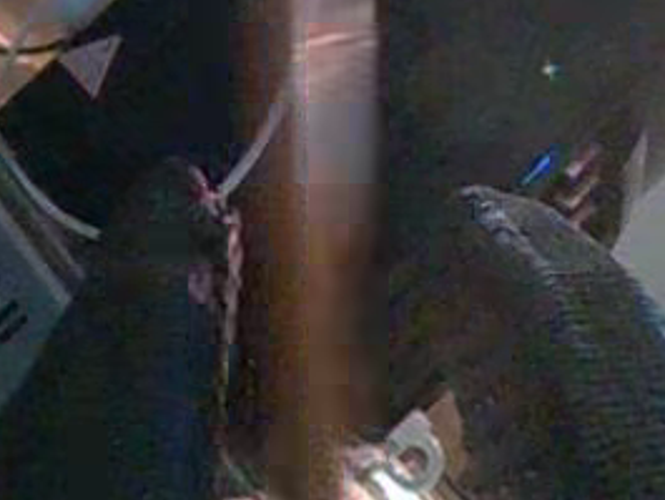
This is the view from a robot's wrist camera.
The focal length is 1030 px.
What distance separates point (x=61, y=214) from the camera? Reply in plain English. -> Estimated at 57.5 cm.
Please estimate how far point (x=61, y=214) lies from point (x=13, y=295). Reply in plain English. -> Somewhere around 7.2 cm.
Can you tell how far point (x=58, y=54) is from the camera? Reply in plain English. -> 62.7 cm, roughly.
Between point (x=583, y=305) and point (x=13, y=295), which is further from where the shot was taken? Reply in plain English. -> That would be point (x=13, y=295).
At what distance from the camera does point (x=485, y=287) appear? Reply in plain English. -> Maybe 8.5 cm.
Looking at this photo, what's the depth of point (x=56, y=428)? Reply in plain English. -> Somewhere near 6.7 cm.
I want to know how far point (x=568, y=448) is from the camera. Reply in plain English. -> About 7.0 cm from the camera.
